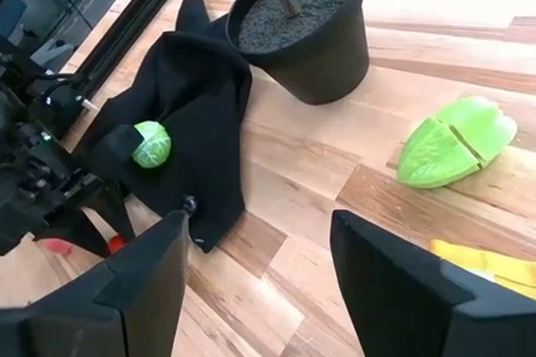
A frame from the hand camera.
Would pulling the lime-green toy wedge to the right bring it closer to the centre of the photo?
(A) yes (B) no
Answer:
B
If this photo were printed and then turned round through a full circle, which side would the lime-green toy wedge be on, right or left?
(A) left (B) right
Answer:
B
